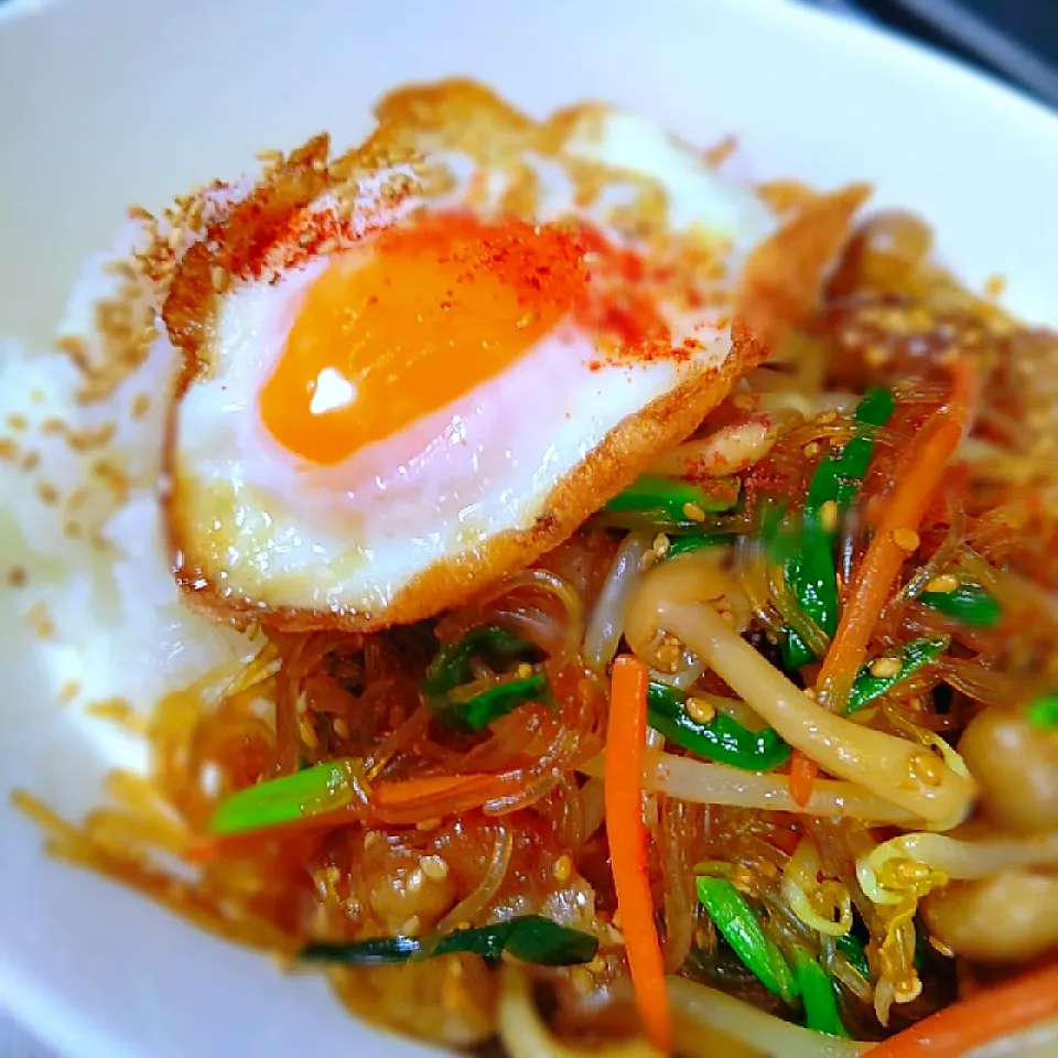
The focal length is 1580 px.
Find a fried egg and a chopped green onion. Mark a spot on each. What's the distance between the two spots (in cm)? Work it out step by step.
Fried egg: pixel (451, 352), depth ~ 20.1 cm
Chopped green onion: pixel (473, 941), depth ~ 20.6 cm
Gap in the image plane ~ 7.6 cm
Depth gap = 20.6 - 20.1 = 0.5 cm
Total distance = sqrt(gap in the image plane**2 + depth gap**2) = sqrt(7.6**2 + 0.5**2) = 7.6 cm
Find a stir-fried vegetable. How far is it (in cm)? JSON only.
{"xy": [886, 557], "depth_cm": 20.0}
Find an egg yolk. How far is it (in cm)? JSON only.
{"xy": [417, 326], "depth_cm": 19.9}
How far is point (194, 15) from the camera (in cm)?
26.1
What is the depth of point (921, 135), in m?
0.268
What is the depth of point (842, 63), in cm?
26.7
